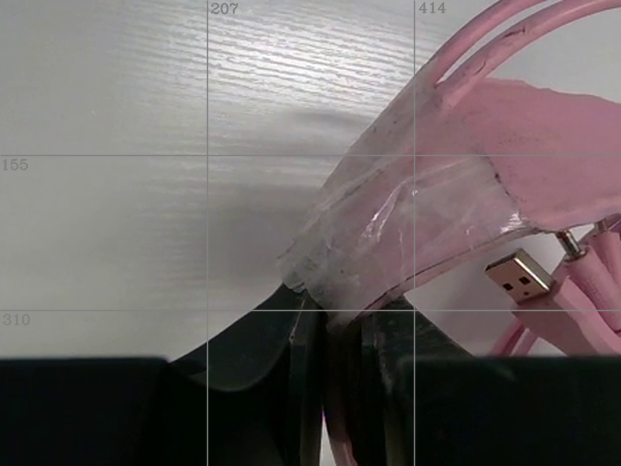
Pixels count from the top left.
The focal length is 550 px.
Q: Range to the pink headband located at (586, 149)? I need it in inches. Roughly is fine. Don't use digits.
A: four inches
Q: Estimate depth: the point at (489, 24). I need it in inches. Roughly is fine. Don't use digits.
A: five inches
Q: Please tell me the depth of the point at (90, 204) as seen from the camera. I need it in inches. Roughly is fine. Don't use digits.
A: eight inches
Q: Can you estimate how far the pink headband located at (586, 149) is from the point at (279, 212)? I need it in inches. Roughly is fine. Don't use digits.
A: six inches
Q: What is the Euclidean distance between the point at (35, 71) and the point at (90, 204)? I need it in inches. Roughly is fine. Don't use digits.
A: two inches
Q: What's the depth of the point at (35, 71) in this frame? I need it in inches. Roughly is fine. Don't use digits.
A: eight inches
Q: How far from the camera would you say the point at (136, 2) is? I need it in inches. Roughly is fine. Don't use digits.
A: eight inches
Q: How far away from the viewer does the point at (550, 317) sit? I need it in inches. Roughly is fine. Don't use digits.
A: five inches
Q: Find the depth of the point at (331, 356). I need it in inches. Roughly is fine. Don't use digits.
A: four inches
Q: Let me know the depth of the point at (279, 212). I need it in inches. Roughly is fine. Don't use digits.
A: nine inches
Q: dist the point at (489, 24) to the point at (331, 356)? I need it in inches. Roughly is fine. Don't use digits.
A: three inches
